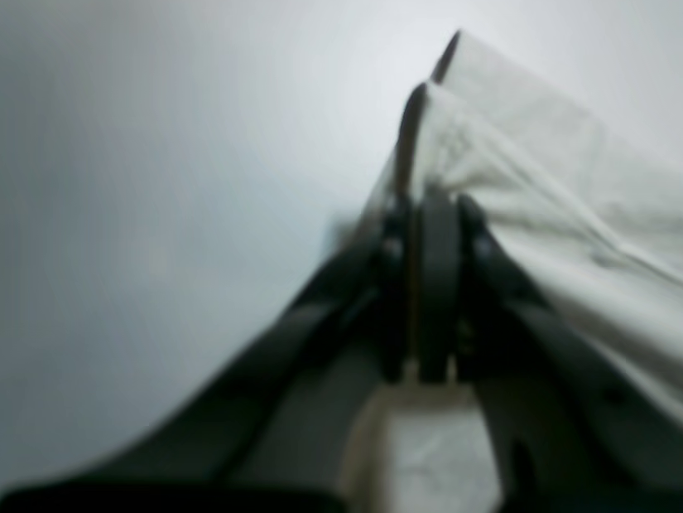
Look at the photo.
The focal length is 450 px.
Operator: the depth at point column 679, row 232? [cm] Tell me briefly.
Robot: About 15.5 cm from the camera.
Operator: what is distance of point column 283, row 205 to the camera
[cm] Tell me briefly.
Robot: About 15.4 cm.
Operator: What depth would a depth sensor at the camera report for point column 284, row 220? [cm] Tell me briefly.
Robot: 15.3 cm or so.
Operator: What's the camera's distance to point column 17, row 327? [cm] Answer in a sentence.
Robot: It's 14.7 cm away.
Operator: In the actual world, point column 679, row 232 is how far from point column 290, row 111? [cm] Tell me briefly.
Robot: Roughly 15.3 cm in a straight line.
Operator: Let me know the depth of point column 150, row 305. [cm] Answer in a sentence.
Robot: That's 15.0 cm.
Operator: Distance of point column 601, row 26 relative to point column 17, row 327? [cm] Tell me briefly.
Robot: Around 22.7 cm, point to point.
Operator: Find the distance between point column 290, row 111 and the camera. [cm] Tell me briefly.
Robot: Roughly 15.5 cm from the viewpoint.
